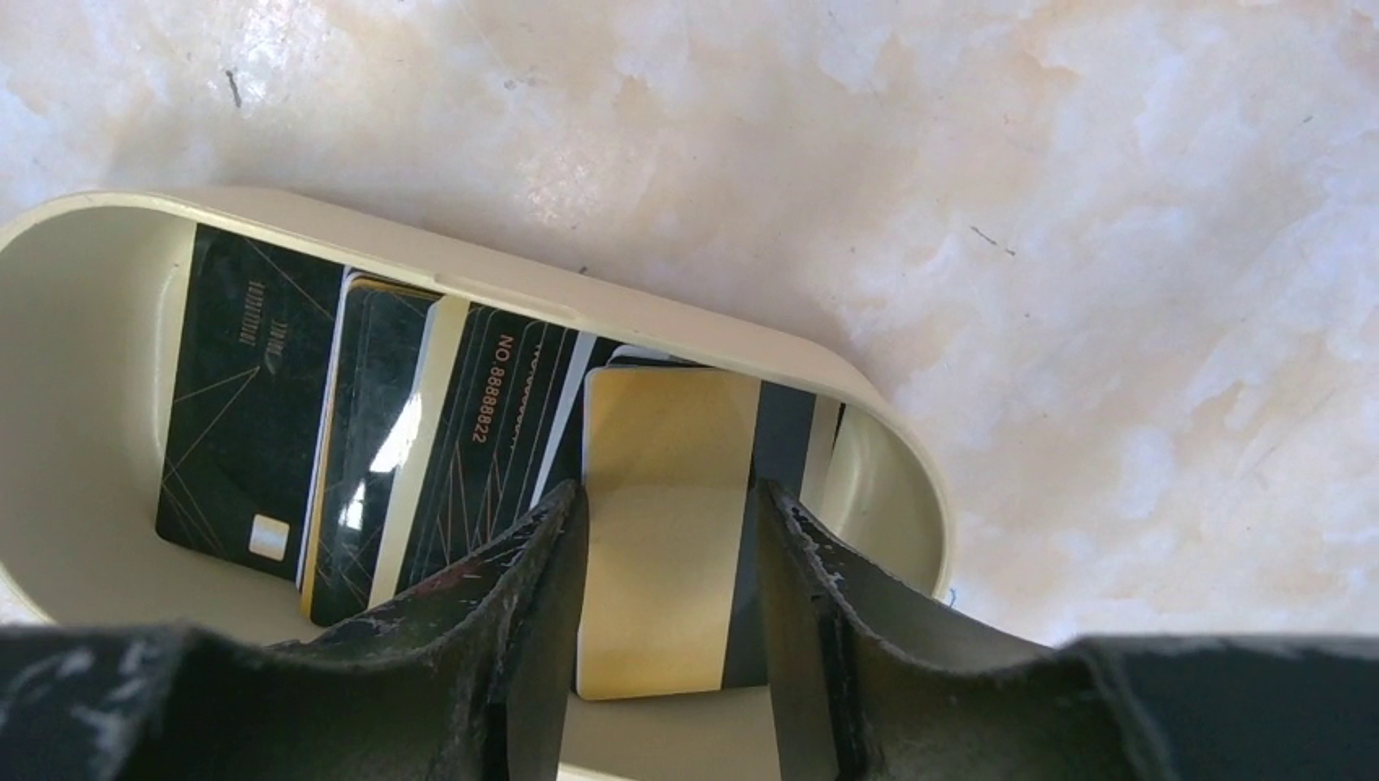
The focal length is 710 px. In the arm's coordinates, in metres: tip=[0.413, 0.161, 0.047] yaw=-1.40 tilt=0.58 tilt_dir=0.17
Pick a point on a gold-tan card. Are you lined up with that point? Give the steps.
Gold-tan card: at (667, 415)
Going straight down, the gripper lands at: (671, 488)
Gap right in the picture ≈ -0.001 m
Gap up in the picture ≈ 0.016 m
Picture right, in the arm's axes = (cos(yaw), sin(yaw)) = (cos(-1.40), sin(-1.40)) = (0.170, -0.985)
Picture up, in the arm's axes = (-sin(yaw), cos(yaw)) = (0.985, 0.170)
Move = gap right × picture right + gap up × picture up = -0.001 × (0.170, -0.985) + 0.016 × (0.985, 0.170) = (0.016, 0.004) m
Goal = tip + move = (0.413, 0.161) + (0.016, 0.004) = (0.429, 0.165) m
Length of the move = √(0.016² + 0.004²) = 0.016 m
Lined up (within 0.02 m)? 0.016 < 0.02, so yes
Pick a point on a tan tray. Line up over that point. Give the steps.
Tan tray: at (98, 248)
Going straight down, the gripper lands at: (671, 488)
Gap right in the picture ≈ -0.117 m
Gap up in the picture ≈ 0.050 m
Picture right, in the arm's axes = (cos(yaw), sin(yaw)) = (cos(-1.40), sin(-1.40)) = (0.170, -0.985)
Picture up, in the arm's axes = (-sin(yaw), cos(yaw)) = (0.985, 0.170)
Move = gap right × picture right + gap up × picture up = -0.117 × (0.170, -0.985) + 0.050 × (0.985, 0.170) = (0.029, 0.124) m
Goal = tip + move = (0.413, 0.161) + (0.029, 0.124) = (0.442, 0.285) m
Length of the move = √(0.029² + 0.124²) = 0.127 m
Lined up already (within 0.02 m)? 0.127 ≥ 0.02, so no
